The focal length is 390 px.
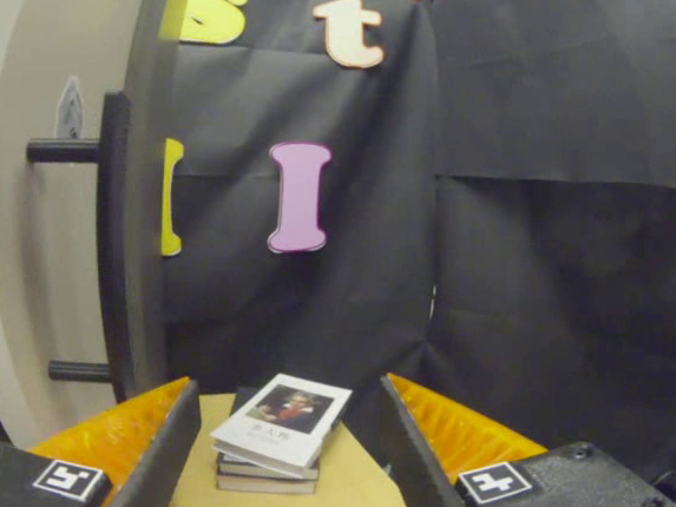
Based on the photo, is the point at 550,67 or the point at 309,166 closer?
the point at 550,67

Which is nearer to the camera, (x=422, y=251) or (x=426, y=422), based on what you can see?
(x=426, y=422)

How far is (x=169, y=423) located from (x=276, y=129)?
102.7cm

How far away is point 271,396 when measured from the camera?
30.37 inches

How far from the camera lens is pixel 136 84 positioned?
11.12 inches

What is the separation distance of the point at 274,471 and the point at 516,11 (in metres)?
1.296

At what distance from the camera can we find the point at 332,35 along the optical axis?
3.205ft

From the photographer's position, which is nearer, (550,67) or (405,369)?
(550,67)

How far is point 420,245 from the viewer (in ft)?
3.973

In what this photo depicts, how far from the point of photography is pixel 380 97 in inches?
42.02

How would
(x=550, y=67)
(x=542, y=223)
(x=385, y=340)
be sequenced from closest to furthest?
1. (x=550, y=67)
2. (x=542, y=223)
3. (x=385, y=340)

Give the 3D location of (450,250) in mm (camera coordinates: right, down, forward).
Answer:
(358, -8, 1172)

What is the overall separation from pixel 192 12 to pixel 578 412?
1.638m

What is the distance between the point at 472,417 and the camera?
0.365 ft

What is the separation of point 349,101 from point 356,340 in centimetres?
87.3

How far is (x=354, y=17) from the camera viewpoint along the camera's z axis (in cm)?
96.9

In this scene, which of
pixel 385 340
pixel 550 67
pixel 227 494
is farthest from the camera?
pixel 385 340

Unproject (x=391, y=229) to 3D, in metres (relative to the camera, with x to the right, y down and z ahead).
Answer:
(0.169, -0.085, 1.188)

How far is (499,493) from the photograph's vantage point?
6.5 cm

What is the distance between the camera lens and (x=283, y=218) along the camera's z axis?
1.078 m

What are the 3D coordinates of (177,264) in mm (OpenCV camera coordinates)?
(-444, 39, 989)

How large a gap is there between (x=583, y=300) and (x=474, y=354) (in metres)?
0.443

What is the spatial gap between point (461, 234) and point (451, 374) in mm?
546
